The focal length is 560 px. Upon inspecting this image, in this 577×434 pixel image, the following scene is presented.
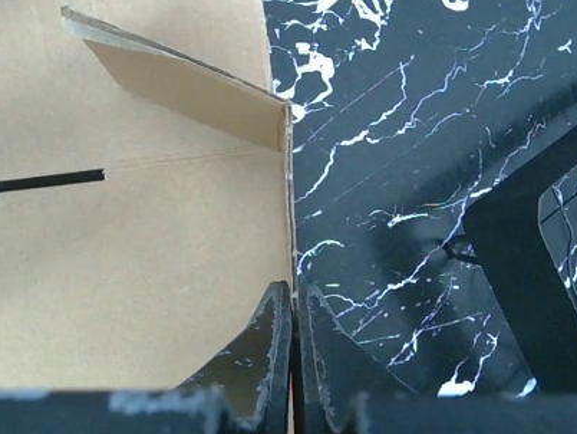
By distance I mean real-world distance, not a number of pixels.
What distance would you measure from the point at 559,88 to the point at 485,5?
0.08 metres

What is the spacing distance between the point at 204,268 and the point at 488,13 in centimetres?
25.7

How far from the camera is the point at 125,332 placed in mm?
203

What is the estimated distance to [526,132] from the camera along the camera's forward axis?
1.161 feet

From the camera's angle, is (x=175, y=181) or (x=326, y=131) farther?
(x=326, y=131)

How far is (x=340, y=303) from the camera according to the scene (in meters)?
0.28

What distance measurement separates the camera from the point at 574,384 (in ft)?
0.93

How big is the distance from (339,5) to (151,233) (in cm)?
17.3

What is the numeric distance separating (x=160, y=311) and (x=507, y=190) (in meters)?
0.18

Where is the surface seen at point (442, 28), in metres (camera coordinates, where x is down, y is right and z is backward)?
(-0.112, 0.092, -0.333)

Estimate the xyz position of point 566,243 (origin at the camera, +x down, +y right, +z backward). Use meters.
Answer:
(0.017, 0.180, -0.360)

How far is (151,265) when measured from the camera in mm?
206

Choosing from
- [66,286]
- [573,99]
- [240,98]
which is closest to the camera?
[240,98]

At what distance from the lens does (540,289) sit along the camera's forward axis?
0.27 meters

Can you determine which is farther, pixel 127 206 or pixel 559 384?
pixel 559 384

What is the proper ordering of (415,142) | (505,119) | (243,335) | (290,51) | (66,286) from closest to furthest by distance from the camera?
(243,335) → (66,286) → (290,51) → (415,142) → (505,119)

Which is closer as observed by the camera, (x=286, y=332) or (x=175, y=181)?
(x=286, y=332)

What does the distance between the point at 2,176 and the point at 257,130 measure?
93 mm

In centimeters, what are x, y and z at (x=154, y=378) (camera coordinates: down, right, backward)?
(5.8, -4.8, -20.3)

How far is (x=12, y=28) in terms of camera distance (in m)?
0.20

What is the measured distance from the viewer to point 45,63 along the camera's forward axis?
0.20 metres

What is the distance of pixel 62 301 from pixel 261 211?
0.08 metres

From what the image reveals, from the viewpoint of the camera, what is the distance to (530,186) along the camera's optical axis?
0.28 metres
